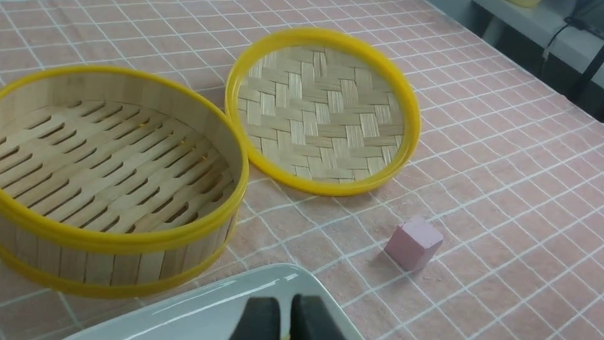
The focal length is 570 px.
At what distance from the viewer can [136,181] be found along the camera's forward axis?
1.641 feet

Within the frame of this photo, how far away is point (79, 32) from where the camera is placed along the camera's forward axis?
717mm

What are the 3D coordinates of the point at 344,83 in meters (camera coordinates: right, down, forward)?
(0.050, -0.104, 0.698)

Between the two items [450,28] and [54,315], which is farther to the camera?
[450,28]

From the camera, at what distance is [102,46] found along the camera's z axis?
0.707 metres

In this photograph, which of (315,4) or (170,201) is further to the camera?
(315,4)

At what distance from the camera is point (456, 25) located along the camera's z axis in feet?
3.820

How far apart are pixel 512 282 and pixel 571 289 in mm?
74

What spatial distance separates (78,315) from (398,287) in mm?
288

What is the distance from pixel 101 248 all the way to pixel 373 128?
0.375 m

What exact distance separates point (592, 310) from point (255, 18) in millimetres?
613

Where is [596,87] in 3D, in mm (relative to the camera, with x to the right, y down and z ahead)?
(563, -158, 1156)

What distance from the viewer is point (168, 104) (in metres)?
0.542

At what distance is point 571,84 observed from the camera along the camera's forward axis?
1.201 meters

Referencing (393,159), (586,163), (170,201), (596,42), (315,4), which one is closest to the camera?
(170,201)

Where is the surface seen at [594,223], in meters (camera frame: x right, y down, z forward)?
(0.361, 0.067, 0.741)

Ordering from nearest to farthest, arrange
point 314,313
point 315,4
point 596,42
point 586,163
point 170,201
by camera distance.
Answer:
1. point 314,313
2. point 170,201
3. point 586,163
4. point 315,4
5. point 596,42

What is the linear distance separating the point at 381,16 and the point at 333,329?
3.455ft

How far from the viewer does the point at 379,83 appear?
68.8 centimetres

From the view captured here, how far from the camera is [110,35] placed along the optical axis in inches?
28.89

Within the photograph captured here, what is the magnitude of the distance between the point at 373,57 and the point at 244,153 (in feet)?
0.852

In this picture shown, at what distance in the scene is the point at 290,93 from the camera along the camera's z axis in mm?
687

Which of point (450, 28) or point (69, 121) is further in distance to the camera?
point (450, 28)
